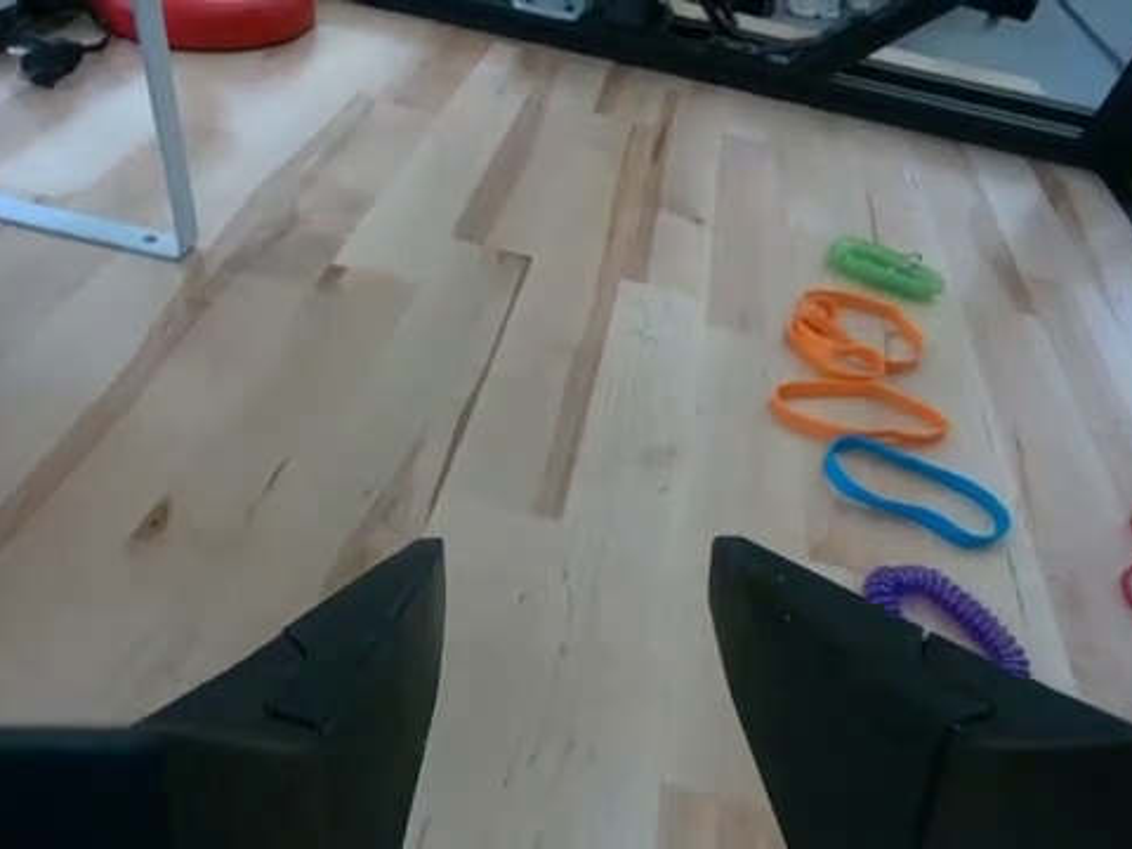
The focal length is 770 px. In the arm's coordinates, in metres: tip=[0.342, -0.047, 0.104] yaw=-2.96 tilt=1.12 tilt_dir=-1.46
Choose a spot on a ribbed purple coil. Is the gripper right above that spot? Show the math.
Ribbed purple coil: at (897, 581)
Spot straight below the gripper: (487, 827)
Gap right in the picture ~ 0.139 m
Gap up in the picture ~ 0.082 m
Picture right, in the arm's axes = (cos(yaw), sin(yaw)) = (cos(-2.96), sin(-2.96)) = (-0.984, -0.181)
Picture up, in the arm's axes = (-sin(yaw), cos(yaw)) = (0.181, -0.984)
Move = gap right * picture right + gap up * picture up = 0.139 * (-0.984, -0.181) + 0.082 * (0.181, -0.984) = (-0.122, -0.106) m
Target = tip + move = (0.342, -0.047) + (-0.122, -0.106) = (0.220, -0.153) m
Distance to move = sqrt((-0.122)**2 + (-0.106)**2) = 0.162 m
Lined up (within 0.02 m)? 0.162 >= 0.02, so no
